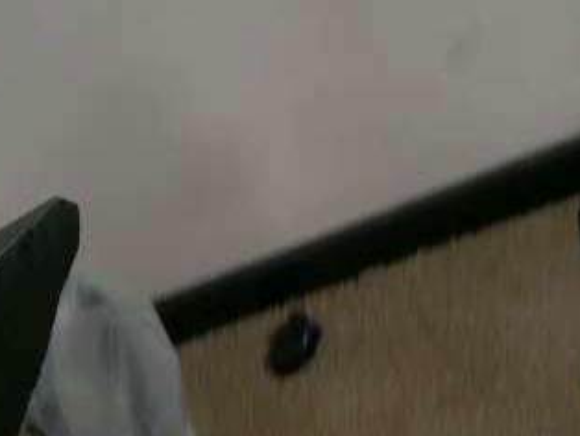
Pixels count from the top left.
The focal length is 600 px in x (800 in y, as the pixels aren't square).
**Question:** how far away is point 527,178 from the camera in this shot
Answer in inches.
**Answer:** 21.9

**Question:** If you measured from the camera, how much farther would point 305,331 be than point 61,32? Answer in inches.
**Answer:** 5.5

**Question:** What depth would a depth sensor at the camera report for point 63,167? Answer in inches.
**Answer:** 19.4

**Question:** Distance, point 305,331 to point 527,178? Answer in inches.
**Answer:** 9.0

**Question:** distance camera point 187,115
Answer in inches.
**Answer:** 19.0

